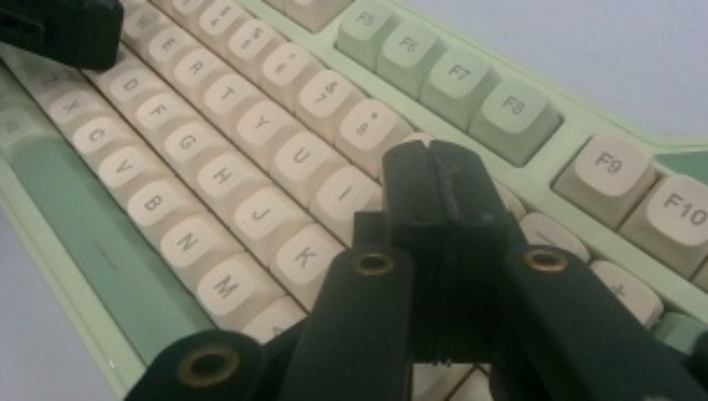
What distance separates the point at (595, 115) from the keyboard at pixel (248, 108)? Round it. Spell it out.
Four inches

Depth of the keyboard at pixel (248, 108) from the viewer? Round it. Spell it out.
Six inches

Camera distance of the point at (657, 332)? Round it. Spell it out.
Four inches

